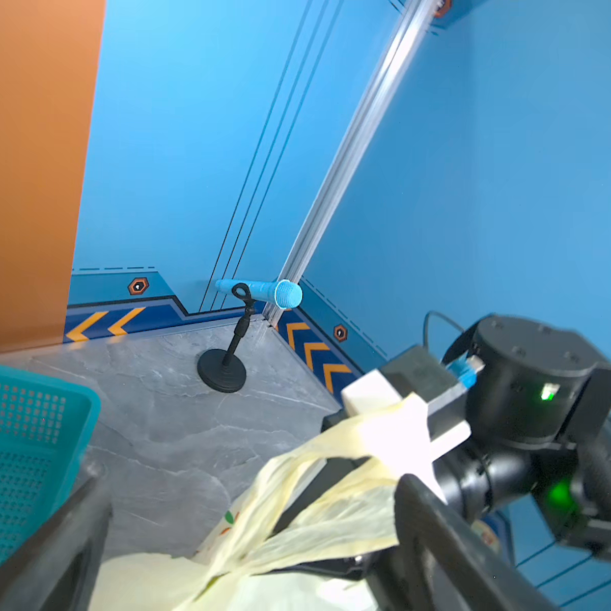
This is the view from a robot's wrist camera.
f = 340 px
Q1. Distance of the bag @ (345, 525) from the lens?
[1] 0.149 m
[2] 0.303 m
A1. 1

Q2. sideways and vertical correction to aim the gripper at the bag?
[1] 0.039 m to the left; 0.061 m down
[2] 0.039 m to the right; 0.061 m down
[3] 0.039 m to the right; 0.061 m up
[4] 0.039 m to the left; 0.061 m up
A2. 2

